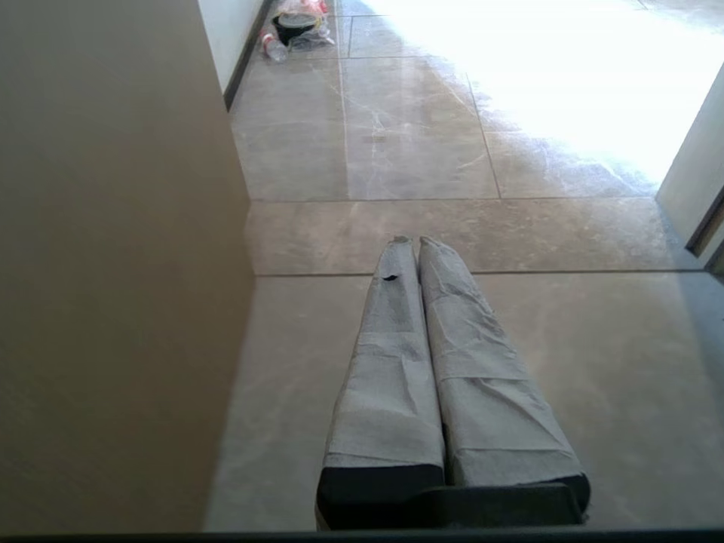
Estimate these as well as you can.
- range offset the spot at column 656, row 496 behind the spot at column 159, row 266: 11.1 centimetres
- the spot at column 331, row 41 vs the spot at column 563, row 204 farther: the spot at column 331, row 41
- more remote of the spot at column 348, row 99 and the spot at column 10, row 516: the spot at column 348, row 99
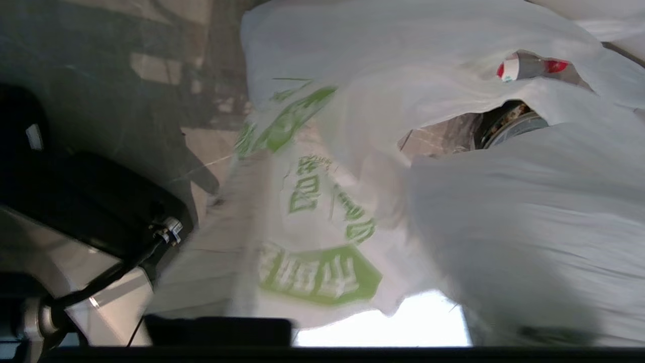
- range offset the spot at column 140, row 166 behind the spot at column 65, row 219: 19.9 centimetres
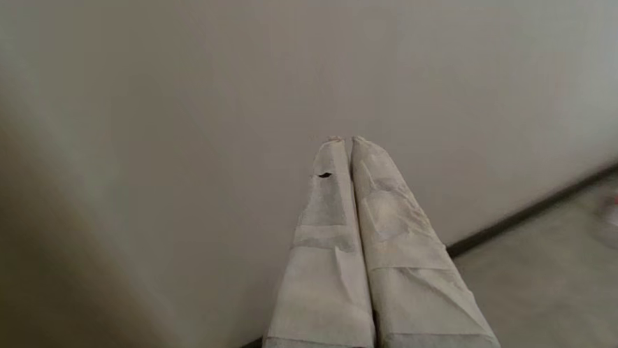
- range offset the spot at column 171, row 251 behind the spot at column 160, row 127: 13.1 centimetres
